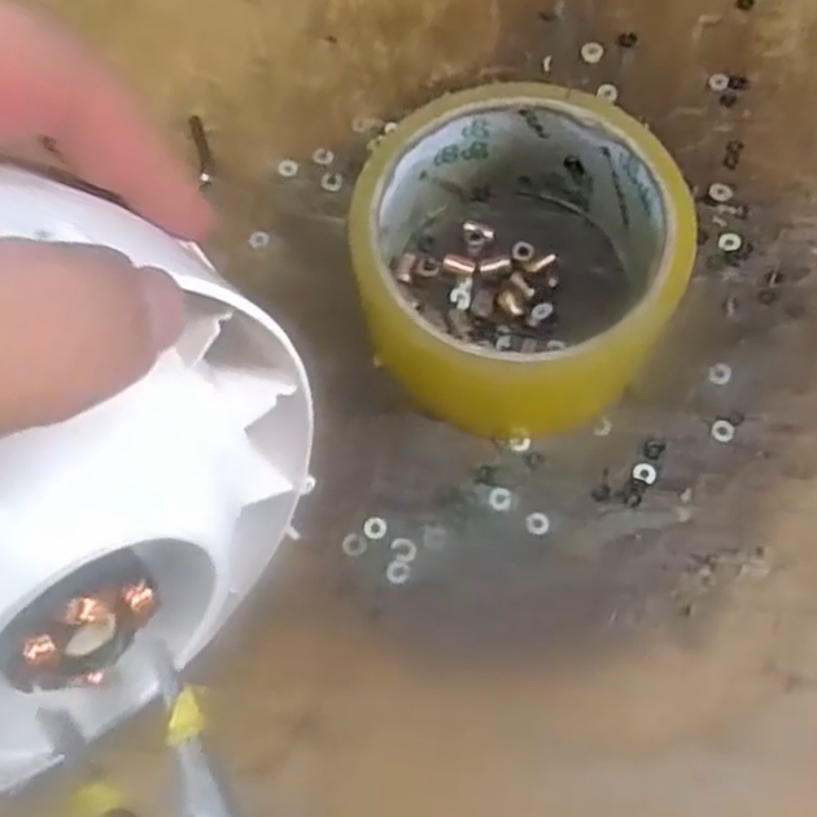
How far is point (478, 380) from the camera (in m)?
0.229
